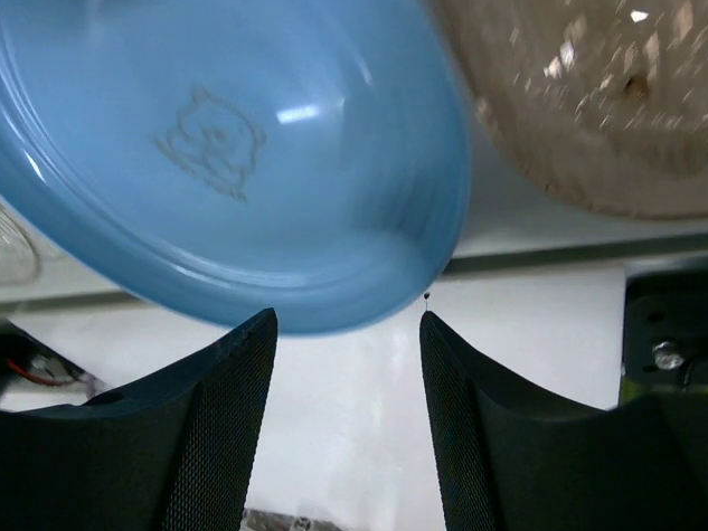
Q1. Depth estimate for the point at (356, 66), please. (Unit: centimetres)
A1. 13.7 centimeters

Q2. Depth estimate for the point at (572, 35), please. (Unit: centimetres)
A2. 11.4 centimeters

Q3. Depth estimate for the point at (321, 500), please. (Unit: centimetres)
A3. 54.8 centimeters

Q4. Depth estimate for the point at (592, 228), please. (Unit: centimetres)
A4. 16.1 centimeters

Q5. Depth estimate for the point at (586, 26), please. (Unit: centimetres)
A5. 11.2 centimeters

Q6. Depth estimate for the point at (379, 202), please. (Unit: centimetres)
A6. 17.3 centimeters

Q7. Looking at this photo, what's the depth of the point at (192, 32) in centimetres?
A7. 14.1 centimeters

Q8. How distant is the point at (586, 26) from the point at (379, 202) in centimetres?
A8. 8.8 centimeters

